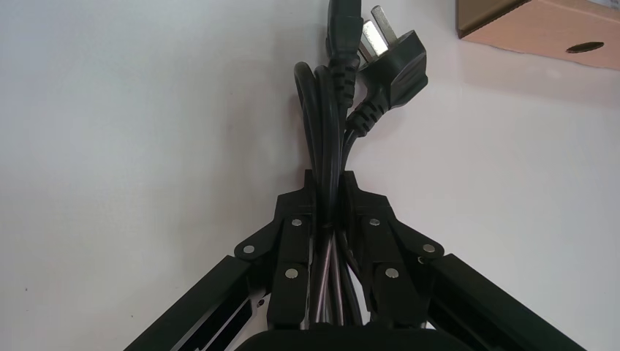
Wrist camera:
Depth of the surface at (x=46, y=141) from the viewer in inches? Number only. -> 5.6
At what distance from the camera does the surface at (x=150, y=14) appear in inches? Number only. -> 6.2
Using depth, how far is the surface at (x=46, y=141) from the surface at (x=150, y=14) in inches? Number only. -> 3.0
